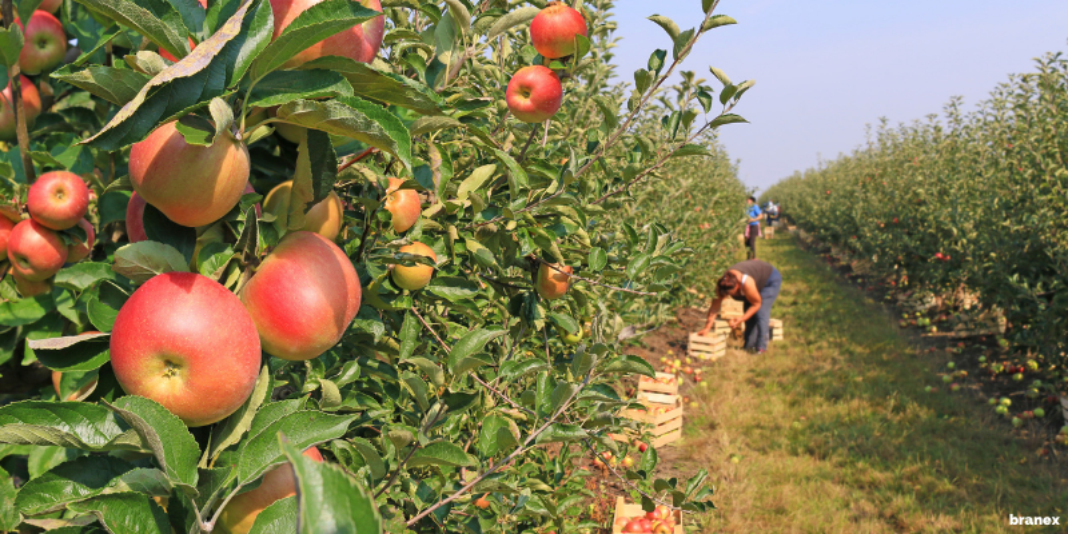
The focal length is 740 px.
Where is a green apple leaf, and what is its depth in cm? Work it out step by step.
Location: (163, 438)
Edge pixels: (128, 395), (195, 495)
Apparent size = √((195 - 128)² + (495 - 395)²) = 120 px
True size ≈ 6.2 cm
Distance = focal length × true size / apparent size = 740 × 6.2 / 120 = 38.2 cm
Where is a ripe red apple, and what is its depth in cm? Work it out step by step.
Location: (186, 347)
Edge pixels: (131, 295), (244, 399)
Apparent size = √((244 - 131)² + (399 - 295)²) = 154 px
True size ≈ 8.0 cm
Distance = focal length × true size / apparent size = 740 × 8.0 / 154 = 38.4 cm
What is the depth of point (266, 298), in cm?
41.1
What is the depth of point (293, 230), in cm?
43.5
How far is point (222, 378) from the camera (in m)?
0.39
